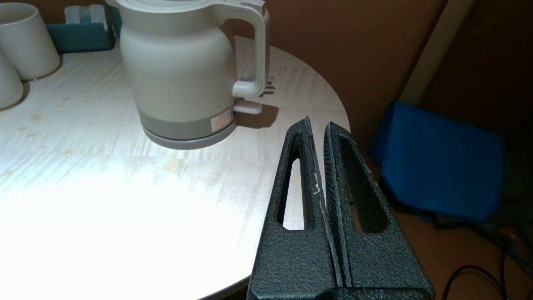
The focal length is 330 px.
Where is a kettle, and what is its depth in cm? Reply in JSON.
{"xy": [183, 62], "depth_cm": 34.9}
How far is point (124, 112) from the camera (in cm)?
46.2
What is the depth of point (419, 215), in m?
0.65
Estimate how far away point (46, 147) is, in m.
0.40
